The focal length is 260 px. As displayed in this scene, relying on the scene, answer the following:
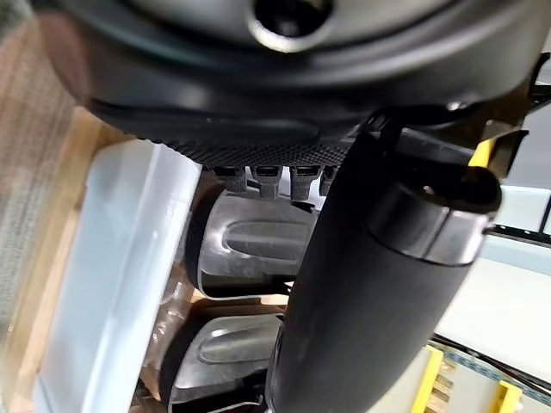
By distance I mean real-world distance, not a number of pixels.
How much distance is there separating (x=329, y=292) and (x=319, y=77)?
0.05 metres

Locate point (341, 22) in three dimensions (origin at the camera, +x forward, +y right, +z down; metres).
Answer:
(0.040, 0.008, -0.030)

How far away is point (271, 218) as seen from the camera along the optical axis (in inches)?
14.68

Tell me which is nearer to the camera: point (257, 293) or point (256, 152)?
point (256, 152)

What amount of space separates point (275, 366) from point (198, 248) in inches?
10.02

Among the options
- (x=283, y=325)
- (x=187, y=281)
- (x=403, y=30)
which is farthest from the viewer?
(x=187, y=281)

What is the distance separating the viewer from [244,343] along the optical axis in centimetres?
40.0

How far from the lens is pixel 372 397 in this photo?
0.08 m

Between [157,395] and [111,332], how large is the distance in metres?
0.23

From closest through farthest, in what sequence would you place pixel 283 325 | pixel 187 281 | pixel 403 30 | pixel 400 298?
pixel 403 30 → pixel 400 298 → pixel 283 325 → pixel 187 281

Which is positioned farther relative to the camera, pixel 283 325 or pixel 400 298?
pixel 283 325

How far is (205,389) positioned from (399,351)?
41.2 cm

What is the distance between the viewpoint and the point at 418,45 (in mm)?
40

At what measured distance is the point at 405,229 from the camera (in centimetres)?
5.4

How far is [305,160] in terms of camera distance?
82 mm

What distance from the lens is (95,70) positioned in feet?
0.16

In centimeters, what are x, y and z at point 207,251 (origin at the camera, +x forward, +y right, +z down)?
(33.7, -10.3, 4.3)

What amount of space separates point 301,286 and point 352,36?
6.1cm

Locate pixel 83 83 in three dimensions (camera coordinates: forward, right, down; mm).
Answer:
(52, -41, -27)

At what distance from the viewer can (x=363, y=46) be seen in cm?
4.2

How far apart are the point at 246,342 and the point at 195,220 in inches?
8.16

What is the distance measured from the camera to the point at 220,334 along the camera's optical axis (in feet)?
1.20

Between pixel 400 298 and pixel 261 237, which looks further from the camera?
pixel 261 237
